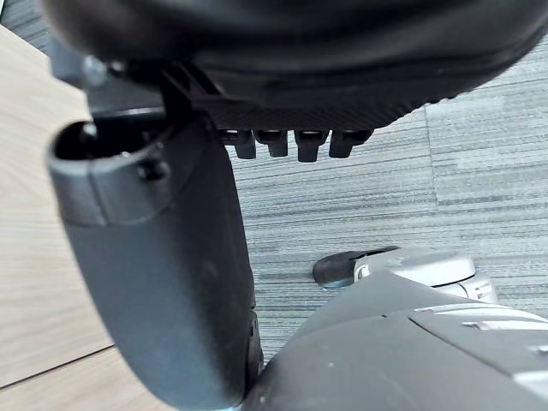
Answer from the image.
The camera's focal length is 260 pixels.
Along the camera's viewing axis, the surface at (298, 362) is eighty-four millimetres out.
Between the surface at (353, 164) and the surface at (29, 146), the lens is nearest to the surface at (29, 146).
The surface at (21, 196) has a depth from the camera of three hundred thirty-three millimetres.
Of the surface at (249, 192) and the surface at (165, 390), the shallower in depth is the surface at (165, 390).
